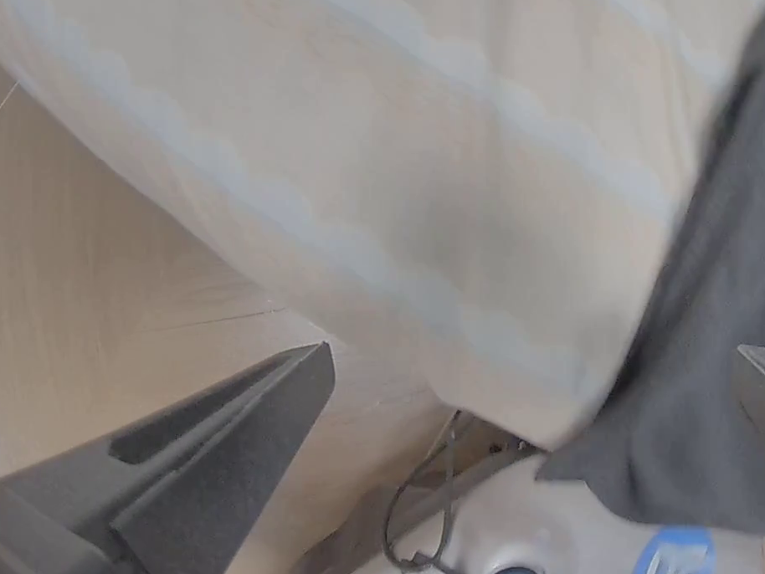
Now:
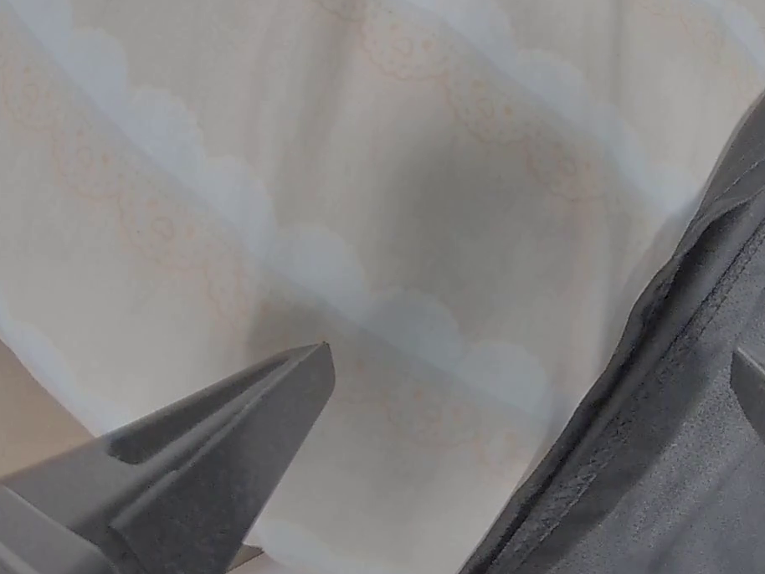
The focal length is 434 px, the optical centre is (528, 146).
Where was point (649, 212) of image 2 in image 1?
[698, 81]
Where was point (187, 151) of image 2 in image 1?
[410, 37]
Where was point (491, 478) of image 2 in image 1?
[632, 263]
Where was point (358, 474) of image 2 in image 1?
[542, 261]
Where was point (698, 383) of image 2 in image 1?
[755, 189]
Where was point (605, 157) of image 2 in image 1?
[666, 46]
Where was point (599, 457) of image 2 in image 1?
[703, 235]
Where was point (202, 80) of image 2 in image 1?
out of view
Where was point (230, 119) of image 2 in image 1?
[439, 17]
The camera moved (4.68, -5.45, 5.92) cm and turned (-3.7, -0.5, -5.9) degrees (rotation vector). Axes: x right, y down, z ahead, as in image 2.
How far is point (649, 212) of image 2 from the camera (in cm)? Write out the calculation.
Match in image 1: (698, 81)
Lens distortion: too large to triangulate
Estimated depth ≈ 13.1 cm
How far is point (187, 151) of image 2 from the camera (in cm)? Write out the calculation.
Match in image 1: (410, 37)
Lens distortion: too large to triangulate
Estimated depth ≈ 8.9 cm
